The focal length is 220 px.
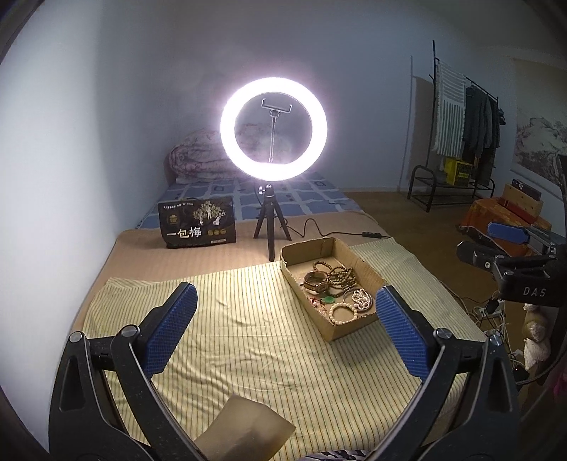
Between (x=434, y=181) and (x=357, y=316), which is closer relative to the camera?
(x=357, y=316)

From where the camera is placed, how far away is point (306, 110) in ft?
1.49

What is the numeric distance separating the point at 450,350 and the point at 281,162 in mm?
527

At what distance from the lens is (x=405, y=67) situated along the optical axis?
1.54 metres

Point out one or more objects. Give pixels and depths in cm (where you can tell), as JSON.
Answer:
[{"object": "shallow cardboard box", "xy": [369, 271], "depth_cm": 47.3}, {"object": "yellow striped cloth", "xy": [248, 337], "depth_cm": 37.3}, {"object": "lit ring light", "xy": [273, 131]}, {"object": "pale bead bracelet", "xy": [343, 313]}, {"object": "dark printed bag", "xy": [197, 222], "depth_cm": 61.3}]

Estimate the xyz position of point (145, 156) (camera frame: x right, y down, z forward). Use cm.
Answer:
(-67.6, -33.1, 87.3)

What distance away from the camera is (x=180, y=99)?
4.340 ft

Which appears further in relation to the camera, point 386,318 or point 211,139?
point 211,139

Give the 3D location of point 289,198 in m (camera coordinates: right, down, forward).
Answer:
(0.024, -0.121, 1.041)

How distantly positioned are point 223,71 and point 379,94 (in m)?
1.42

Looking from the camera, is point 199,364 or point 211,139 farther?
point 211,139

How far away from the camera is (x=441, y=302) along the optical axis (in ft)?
1.39

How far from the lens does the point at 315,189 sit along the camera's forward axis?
1.19m

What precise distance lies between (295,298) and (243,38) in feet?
6.01

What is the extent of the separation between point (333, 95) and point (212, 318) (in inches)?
73.58

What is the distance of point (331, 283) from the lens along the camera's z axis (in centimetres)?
49.5

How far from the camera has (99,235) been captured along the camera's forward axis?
50.6 centimetres

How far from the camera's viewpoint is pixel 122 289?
0.43 m
